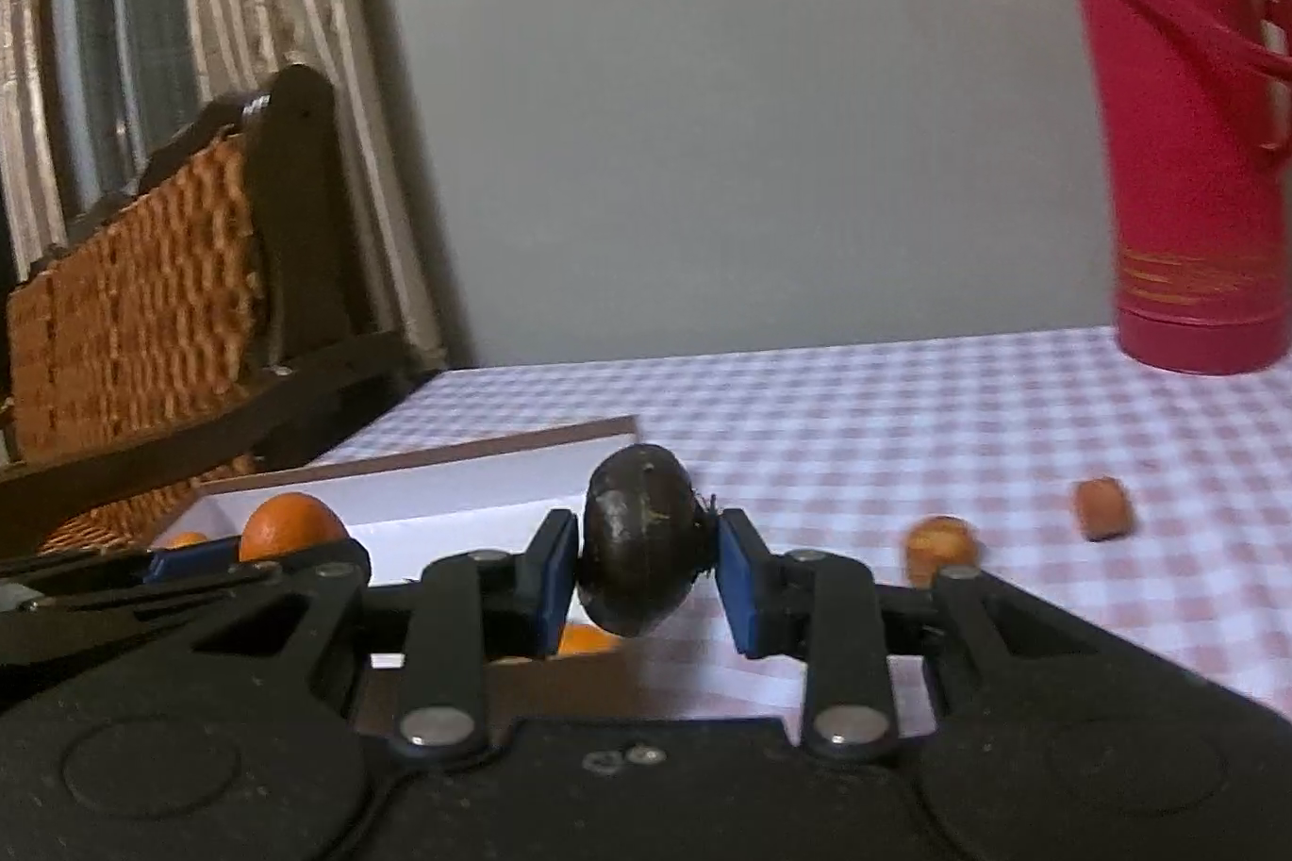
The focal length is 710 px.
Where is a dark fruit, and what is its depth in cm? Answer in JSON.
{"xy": [651, 538], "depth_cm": 12.7}
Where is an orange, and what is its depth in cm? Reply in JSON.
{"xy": [284, 525], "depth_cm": 19.3}
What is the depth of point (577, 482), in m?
0.403
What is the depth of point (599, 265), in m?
0.694
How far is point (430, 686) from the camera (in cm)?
6.3
